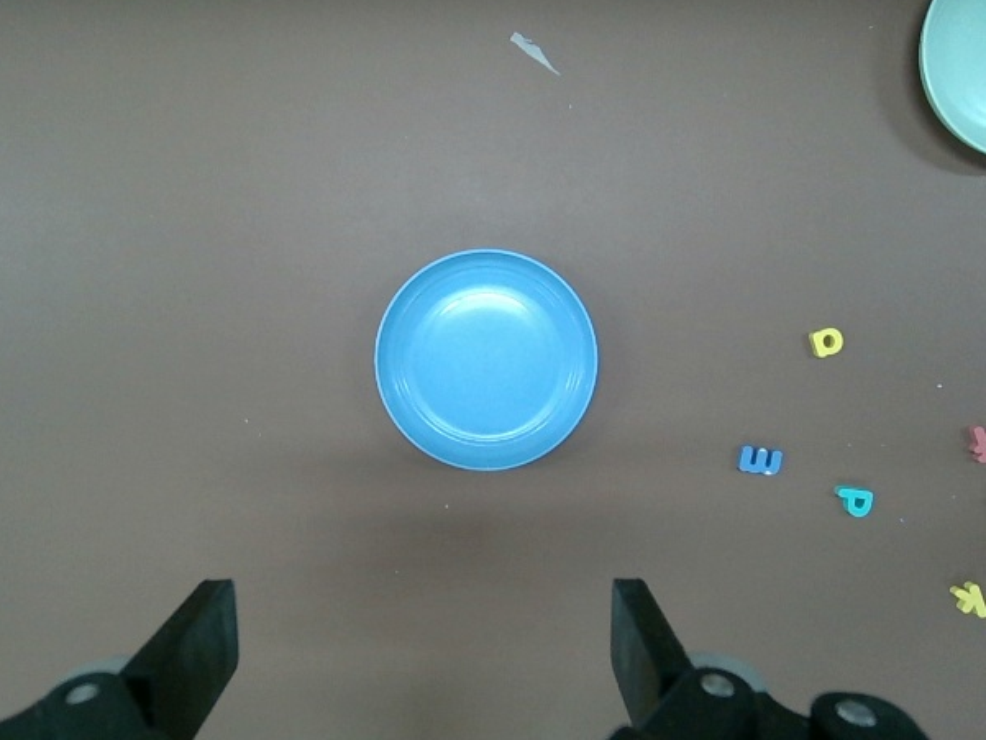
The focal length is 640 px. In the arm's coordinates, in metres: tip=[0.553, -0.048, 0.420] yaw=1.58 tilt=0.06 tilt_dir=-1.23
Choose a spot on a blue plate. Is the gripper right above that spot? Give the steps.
Blue plate: pixel (484, 353)
Going straight down, the gripper lands at: (479, 372)
Error right in the image ≈ 0.005 m
Error up in the image ≈ 0.017 m
Image right, in the arm's axes = (cos(yaw), sin(yaw)) = (cos(1.58), sin(1.58)) = (-0.009, 1.000)
Image up, in the arm's axes = (-sin(yaw), cos(yaw)) = (-1.000, -0.009)
Move = error right · image right + error up · image up = 0.005 · (-0.009, 1.000) + 0.017 · (-1.000, -0.009) = (-0.017, 0.005) m
Target = tip + move = (0.553, -0.048) + (-0.017, 0.005) = (0.536, -0.043) m
Distance to move = √((-0.017)² + 0.005²) = 0.018 m
Lined up (within 0.02 m)? 0.018 < 0.02, so yes
